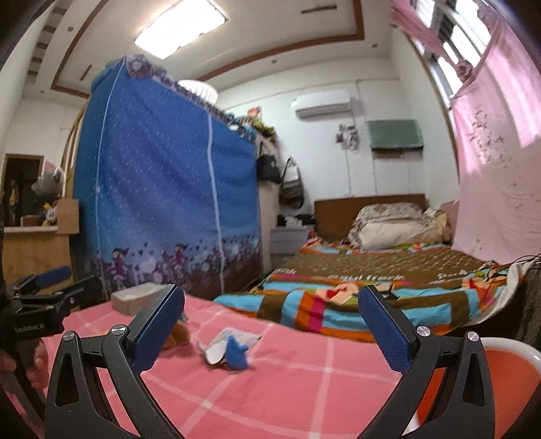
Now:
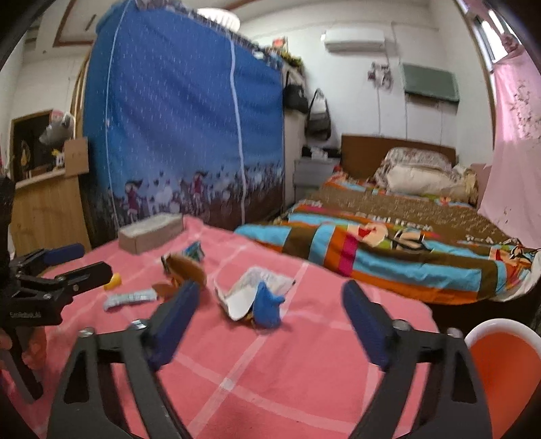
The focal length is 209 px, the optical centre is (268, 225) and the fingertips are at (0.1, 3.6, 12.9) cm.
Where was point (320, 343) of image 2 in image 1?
[279, 378]
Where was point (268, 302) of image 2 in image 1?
[236, 350]
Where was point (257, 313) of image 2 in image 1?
[229, 358]
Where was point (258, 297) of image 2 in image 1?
[228, 346]
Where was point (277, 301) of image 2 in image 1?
[243, 349]
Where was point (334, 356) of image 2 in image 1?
[290, 386]
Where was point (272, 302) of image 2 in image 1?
[239, 350]
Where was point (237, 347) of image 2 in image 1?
[214, 381]
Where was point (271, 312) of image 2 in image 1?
[239, 357]
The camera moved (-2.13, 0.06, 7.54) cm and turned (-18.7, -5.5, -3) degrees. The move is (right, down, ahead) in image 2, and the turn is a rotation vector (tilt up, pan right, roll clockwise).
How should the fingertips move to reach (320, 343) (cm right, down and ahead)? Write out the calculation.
Same point in image 1: (279, 378)
Lens distortion: too large to triangulate
Estimated depth ≈ 16.1 cm
Right of the camera ≈ 4.7 cm
Down from the camera ≈ 10.6 cm
Offset = (right, down, depth) − fingertips = (4.7, 10.6, 16.1) − (0.1, 3.6, 12.9) = (4.6, 7.0, 3.2) cm
Between the fingers? no
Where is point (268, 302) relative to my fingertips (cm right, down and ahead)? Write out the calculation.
Same point in image 1: (236, 350)
Lens distortion: too large to triangulate
Estimated depth ≈ 17.9 cm
Right of the camera ≈ 0.1 cm
Down from the camera ≈ 7.0 cm
Offset = (right, down, depth) − fingertips = (0.1, 7.0, 17.9) − (0.1, 3.6, 12.9) = (0.0, 3.4, 5.0) cm
Between the fingers? no
